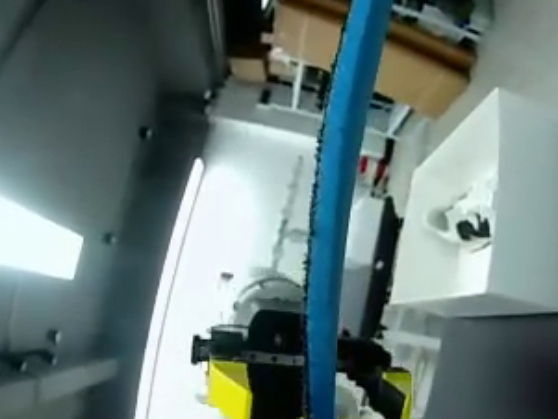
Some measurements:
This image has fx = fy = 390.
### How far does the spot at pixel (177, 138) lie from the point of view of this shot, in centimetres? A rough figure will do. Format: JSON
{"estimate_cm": 520}

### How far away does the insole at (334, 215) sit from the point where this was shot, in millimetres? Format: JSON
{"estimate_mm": 81}

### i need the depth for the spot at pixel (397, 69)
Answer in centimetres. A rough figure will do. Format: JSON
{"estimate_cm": 325}

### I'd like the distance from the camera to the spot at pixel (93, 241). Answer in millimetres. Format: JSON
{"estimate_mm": 4217}

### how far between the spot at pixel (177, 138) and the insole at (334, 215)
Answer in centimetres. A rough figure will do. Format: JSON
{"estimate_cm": 540}

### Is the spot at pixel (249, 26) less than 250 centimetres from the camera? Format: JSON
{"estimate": false}

